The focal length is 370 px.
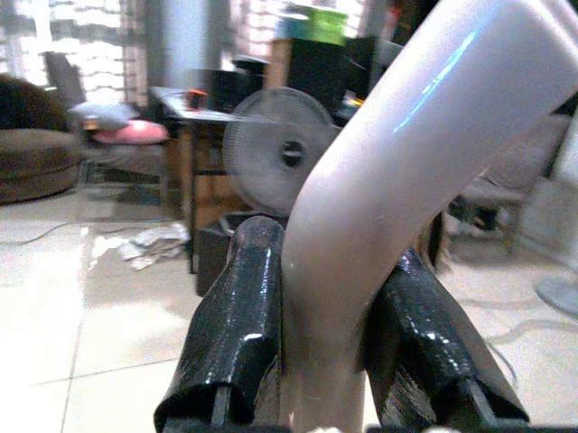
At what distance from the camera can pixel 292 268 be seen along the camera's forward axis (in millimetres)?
71

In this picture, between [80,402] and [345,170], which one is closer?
[345,170]

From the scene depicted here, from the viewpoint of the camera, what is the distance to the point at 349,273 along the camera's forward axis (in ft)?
0.208

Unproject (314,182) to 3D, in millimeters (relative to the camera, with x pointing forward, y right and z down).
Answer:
(70, 5, -6)

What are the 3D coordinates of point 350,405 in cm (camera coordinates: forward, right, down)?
(8.5, 1.4, 4.4)

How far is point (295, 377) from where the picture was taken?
77 mm

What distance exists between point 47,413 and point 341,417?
3.671 feet

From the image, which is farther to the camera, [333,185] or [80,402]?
[80,402]

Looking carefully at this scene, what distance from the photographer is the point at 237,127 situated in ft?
3.720

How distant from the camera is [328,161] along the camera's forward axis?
0.069 meters

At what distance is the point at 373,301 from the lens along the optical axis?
0.068 metres

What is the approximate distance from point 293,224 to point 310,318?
1.9 centimetres

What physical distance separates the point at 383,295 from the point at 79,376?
3.902ft

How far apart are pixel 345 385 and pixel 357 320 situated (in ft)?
0.062

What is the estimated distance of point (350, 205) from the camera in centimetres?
6.2

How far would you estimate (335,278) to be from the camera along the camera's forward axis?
0.065m

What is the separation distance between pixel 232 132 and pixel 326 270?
1115mm

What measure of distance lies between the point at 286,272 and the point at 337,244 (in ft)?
0.048

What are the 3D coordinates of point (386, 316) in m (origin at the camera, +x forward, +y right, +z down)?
(0.064, 0.017, 0.018)

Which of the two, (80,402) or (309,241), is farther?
(80,402)

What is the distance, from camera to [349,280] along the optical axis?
0.064 m
